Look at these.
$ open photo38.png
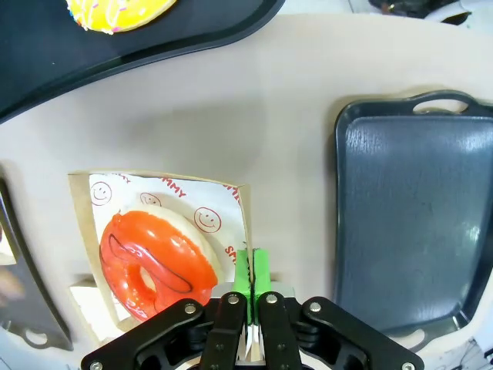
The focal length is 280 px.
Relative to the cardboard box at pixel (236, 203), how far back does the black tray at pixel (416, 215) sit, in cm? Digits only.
16.8

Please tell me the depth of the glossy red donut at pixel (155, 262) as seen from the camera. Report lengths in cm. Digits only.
14.0

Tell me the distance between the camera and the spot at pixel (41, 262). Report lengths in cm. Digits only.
37.1

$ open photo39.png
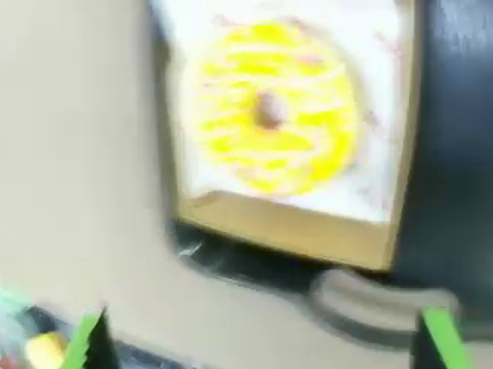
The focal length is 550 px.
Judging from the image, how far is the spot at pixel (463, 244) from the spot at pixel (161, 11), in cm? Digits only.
20.9

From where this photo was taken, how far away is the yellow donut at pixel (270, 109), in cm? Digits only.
27.9

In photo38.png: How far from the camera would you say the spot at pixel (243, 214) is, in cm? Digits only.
14.4

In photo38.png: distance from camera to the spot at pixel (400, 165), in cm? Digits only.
29.5

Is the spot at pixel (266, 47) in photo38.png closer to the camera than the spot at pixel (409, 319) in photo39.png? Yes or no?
yes

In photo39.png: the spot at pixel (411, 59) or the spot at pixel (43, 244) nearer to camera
spot at pixel (411, 59)

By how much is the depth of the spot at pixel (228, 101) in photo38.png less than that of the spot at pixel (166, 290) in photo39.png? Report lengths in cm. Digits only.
13.1

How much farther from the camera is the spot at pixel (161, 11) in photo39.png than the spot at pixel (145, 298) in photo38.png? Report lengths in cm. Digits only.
13.2

